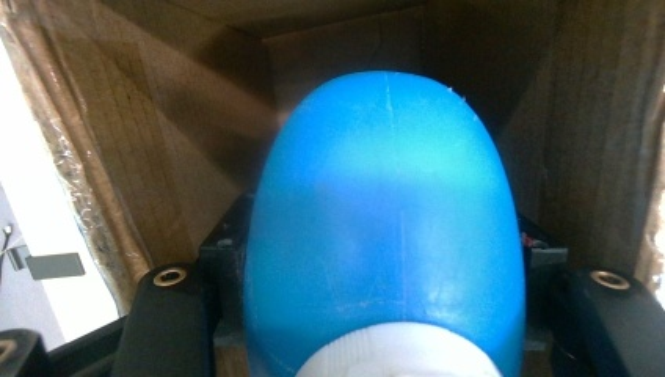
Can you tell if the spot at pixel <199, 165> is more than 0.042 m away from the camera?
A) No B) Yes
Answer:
B) Yes
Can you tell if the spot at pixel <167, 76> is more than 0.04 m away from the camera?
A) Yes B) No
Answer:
A) Yes
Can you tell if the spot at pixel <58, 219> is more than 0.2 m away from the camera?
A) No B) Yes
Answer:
B) Yes
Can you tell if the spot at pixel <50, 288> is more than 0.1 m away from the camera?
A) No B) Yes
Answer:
B) Yes
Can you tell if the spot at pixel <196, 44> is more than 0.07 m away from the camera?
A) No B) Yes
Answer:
B) Yes
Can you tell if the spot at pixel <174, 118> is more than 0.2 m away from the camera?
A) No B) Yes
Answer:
A) No
